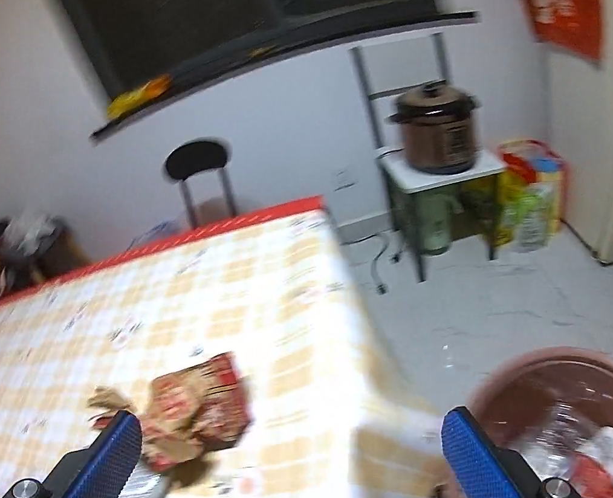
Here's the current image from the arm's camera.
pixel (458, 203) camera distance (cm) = 139.5
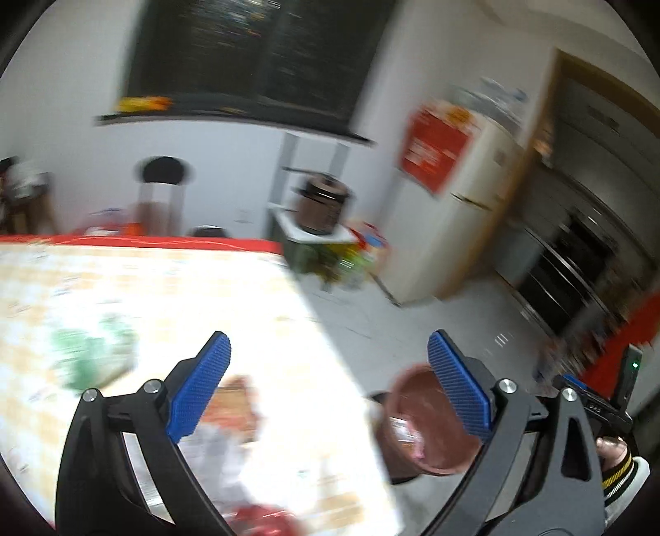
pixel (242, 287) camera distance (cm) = 47.0
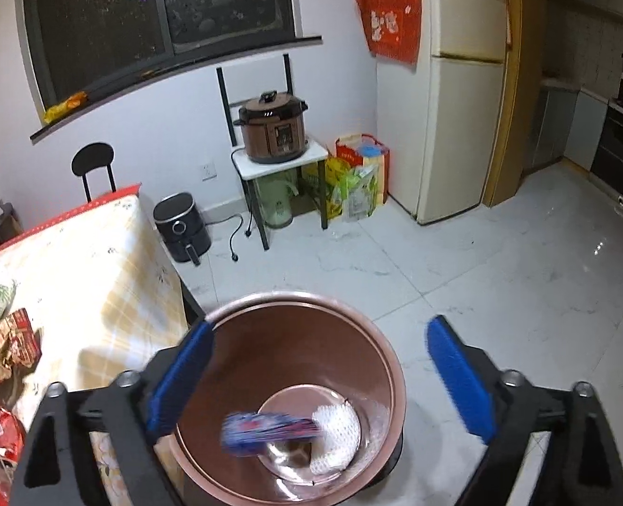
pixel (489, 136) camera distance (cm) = 118.2
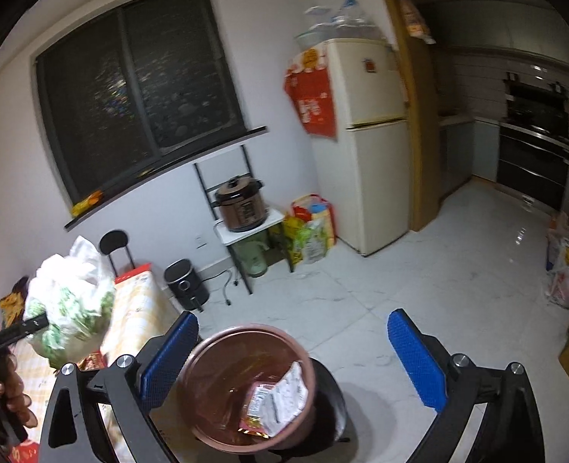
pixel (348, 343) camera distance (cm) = 104.3
